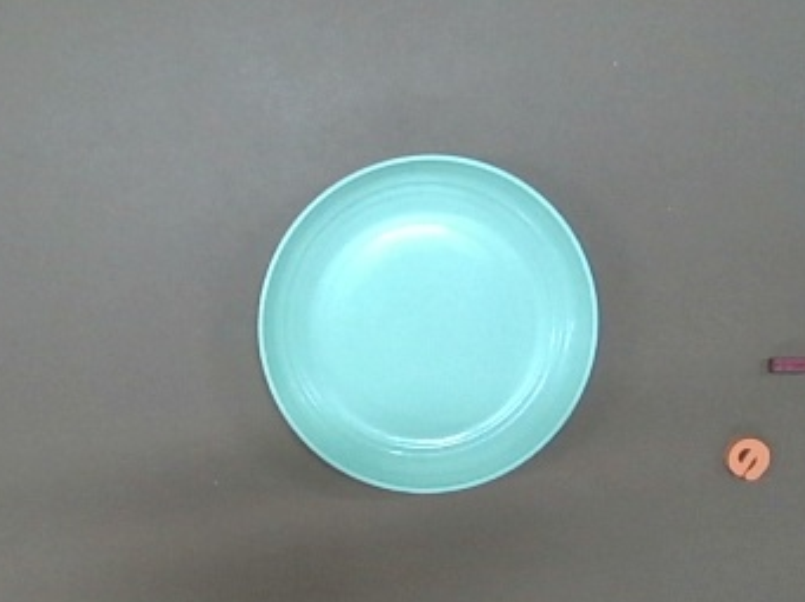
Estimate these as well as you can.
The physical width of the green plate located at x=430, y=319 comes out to 19.7 cm.
